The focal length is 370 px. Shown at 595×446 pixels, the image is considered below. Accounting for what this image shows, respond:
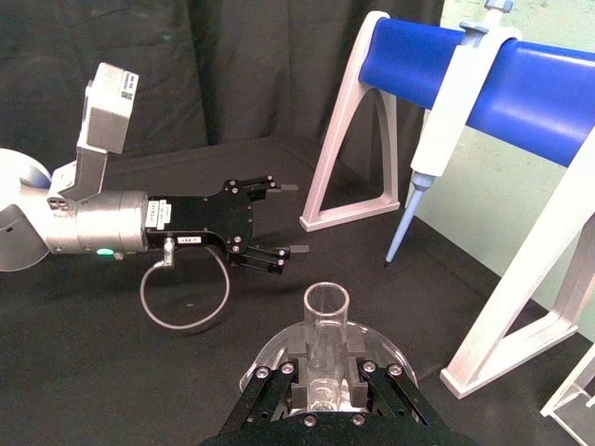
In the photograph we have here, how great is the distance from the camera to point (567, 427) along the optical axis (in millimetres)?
306

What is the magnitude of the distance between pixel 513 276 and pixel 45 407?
1.314ft

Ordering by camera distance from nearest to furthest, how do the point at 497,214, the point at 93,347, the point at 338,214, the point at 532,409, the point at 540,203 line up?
1. the point at 532,409
2. the point at 93,347
3. the point at 338,214
4. the point at 540,203
5. the point at 497,214

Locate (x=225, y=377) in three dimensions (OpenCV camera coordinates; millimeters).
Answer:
(-66, 143, 339)

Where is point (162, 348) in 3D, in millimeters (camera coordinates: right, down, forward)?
(-134, 125, 363)

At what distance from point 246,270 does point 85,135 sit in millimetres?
265

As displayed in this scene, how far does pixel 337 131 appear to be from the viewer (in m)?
0.467

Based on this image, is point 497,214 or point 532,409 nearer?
point 532,409

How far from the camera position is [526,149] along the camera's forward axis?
0.893 ft

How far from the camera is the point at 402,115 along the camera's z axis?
843 millimetres

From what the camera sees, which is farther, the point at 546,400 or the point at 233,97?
the point at 233,97

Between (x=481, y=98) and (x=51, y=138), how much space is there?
68.7 cm

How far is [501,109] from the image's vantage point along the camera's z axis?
0.285 metres

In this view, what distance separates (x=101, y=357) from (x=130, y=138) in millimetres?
472

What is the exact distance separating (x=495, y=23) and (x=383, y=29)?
15.4 cm

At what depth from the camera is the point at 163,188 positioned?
63.4 centimetres

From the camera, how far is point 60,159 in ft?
2.214

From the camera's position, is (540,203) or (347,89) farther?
(540,203)

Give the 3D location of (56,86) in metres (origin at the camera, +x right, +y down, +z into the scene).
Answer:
(-0.401, -0.229, 0.605)

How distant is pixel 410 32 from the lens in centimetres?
36.8

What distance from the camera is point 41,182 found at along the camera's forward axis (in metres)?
0.338

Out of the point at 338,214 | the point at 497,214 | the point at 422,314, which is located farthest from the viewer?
the point at 497,214

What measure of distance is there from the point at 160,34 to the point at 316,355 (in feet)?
2.128
